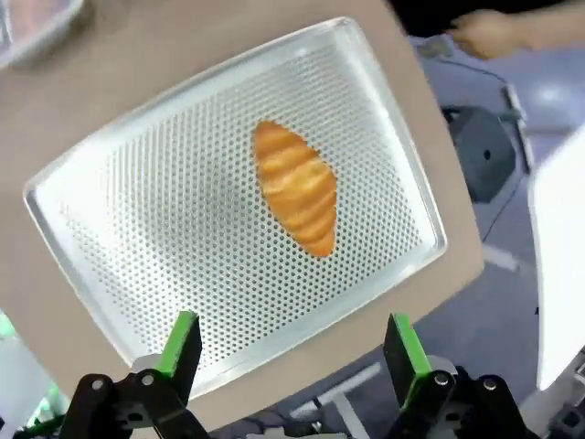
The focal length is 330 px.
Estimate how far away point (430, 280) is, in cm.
41.0
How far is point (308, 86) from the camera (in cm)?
32.7
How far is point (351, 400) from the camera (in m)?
1.560
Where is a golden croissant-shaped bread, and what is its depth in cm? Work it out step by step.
Location: (297, 182)
Edges: (253, 133), (334, 231)
Size in the image = √((334 − 253)² + (231 − 133)²) = 127 px
Actual size ≈ 12.4 cm
Depth = focal length × actual size ÷ size in the image = 330 × 12.4 ÷ 127 = 32.2 cm
